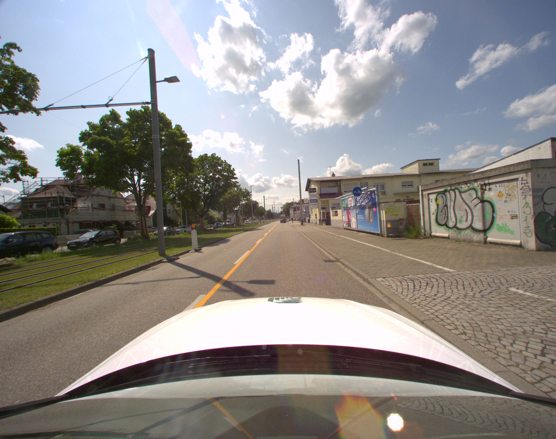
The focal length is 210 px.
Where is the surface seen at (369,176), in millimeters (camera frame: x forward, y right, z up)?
(35114, 14795, 7006)

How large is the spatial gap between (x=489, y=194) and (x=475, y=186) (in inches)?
22.4

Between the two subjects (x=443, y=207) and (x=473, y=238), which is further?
(x=443, y=207)

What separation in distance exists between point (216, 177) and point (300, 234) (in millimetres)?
30406

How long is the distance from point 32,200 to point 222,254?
3719cm

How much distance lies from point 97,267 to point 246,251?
5808 mm

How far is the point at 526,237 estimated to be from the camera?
638cm

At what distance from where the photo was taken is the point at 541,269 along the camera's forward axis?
181 inches

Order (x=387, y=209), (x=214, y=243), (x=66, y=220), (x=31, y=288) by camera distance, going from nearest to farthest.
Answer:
(x=31, y=288) < (x=387, y=209) < (x=214, y=243) < (x=66, y=220)

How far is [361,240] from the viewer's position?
11671 millimetres

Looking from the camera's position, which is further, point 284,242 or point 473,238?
point 284,242

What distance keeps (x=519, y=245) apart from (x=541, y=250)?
53 centimetres

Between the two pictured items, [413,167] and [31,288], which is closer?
[31,288]

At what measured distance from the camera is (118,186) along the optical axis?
1920 centimetres

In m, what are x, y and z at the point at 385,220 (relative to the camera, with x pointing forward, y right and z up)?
(12.27, 6.11, -0.13)

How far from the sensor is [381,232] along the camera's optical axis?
1264 cm

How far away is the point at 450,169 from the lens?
3971 centimetres

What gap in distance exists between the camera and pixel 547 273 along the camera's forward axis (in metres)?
4.37

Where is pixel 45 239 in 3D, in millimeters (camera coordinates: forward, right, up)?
(13368, -15206, -1331)

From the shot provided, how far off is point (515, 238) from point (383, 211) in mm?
5991

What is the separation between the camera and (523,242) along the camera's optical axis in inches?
255

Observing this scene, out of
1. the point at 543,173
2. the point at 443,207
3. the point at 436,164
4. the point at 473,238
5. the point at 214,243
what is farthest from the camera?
the point at 436,164

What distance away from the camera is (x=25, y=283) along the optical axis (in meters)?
6.39
